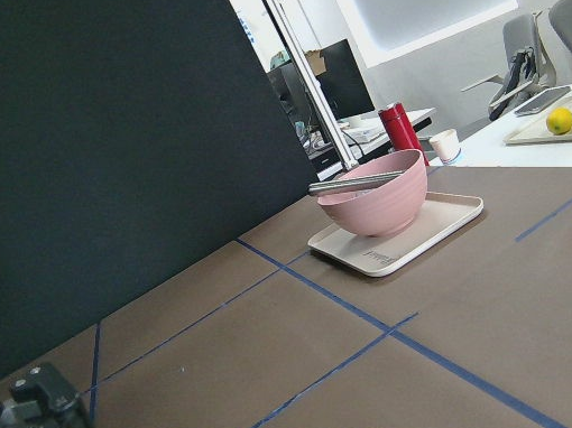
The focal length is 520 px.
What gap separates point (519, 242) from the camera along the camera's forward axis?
66.9 centimetres

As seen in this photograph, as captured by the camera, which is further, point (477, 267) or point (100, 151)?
point (100, 151)

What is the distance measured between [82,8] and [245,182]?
22.77 inches

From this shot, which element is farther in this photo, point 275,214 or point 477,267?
point 275,214

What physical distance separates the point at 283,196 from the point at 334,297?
26.11 inches

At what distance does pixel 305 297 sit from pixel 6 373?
32.00 inches

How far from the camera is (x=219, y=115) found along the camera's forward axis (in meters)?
1.339

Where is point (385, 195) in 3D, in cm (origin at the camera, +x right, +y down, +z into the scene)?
(15.6, -2.9, 82.0)

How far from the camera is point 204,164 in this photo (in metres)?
1.333

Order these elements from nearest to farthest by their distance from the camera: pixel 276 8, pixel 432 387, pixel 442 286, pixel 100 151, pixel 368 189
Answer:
1. pixel 432 387
2. pixel 442 286
3. pixel 368 189
4. pixel 100 151
5. pixel 276 8

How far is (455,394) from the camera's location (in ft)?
1.584

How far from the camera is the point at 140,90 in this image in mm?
1262

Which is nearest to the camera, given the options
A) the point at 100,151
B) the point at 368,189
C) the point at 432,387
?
the point at 432,387

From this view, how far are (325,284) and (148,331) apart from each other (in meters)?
0.416

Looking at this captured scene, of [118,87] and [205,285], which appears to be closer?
[205,285]

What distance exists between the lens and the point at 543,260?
60.9 centimetres

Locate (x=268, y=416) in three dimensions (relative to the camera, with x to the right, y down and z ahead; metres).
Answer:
(-0.020, 0.226, 0.588)

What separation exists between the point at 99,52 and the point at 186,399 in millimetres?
877

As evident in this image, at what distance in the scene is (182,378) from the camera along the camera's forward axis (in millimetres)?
779

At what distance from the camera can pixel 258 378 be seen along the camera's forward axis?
0.675 meters

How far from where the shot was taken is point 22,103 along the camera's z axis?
46.09 inches

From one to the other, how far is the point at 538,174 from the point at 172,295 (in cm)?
78.9

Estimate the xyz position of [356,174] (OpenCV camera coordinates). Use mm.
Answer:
(134, -76, 992)
